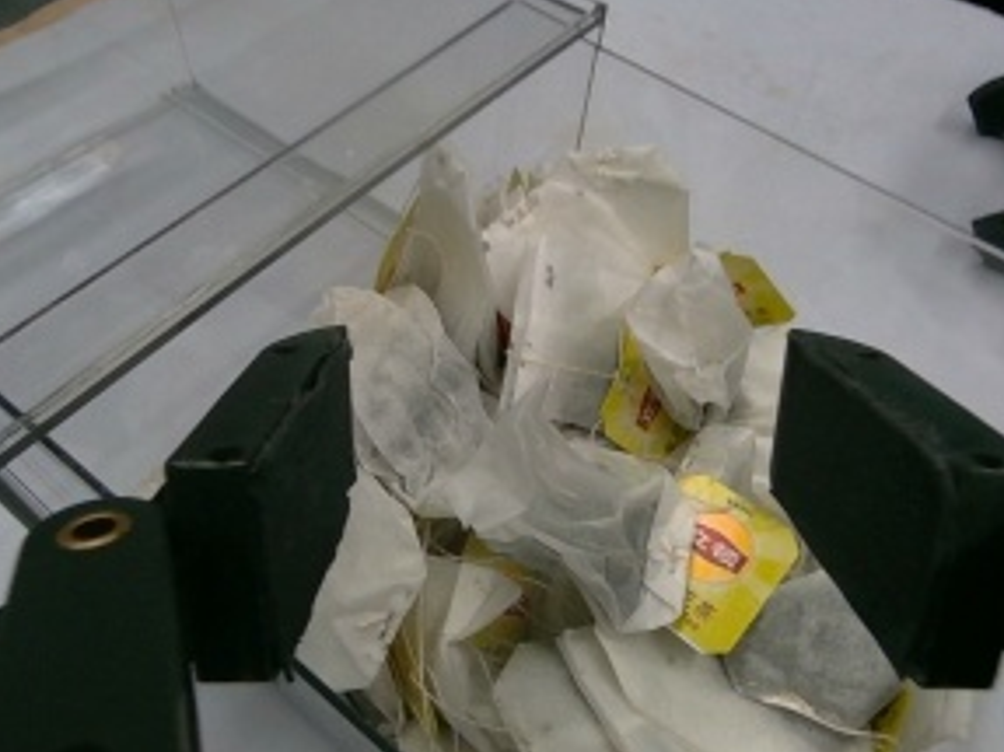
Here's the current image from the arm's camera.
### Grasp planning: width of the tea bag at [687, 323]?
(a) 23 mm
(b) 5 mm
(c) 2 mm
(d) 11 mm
(a)

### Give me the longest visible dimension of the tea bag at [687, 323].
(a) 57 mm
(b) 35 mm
(b)

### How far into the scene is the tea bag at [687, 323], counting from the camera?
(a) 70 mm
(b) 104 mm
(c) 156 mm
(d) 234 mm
(c)

